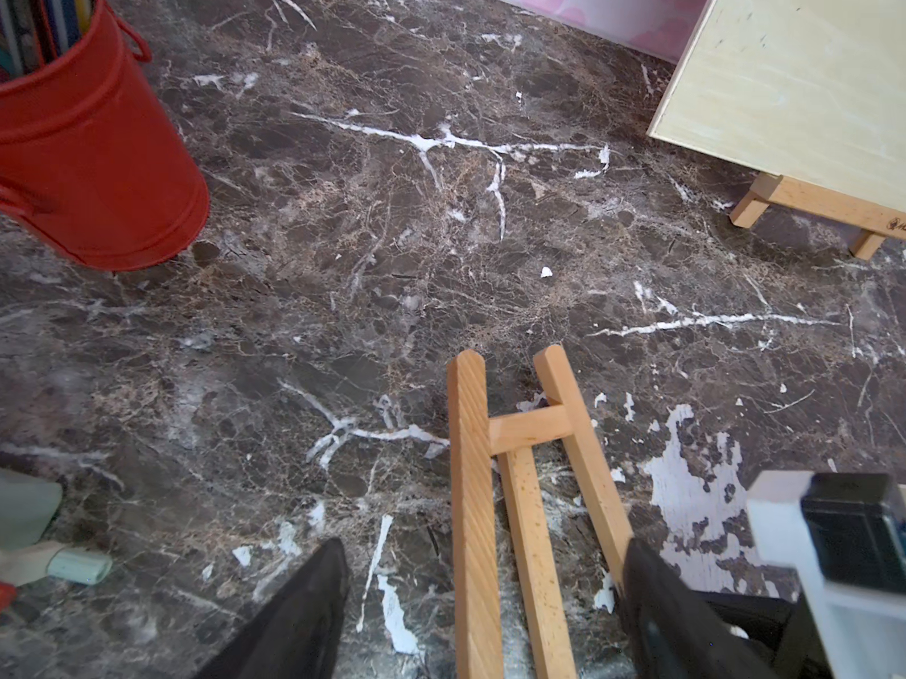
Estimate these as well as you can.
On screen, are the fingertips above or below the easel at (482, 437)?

below

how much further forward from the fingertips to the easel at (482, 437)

0.106 m

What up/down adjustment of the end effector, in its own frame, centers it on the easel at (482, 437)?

0.055 m down

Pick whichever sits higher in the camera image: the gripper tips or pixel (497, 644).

the gripper tips

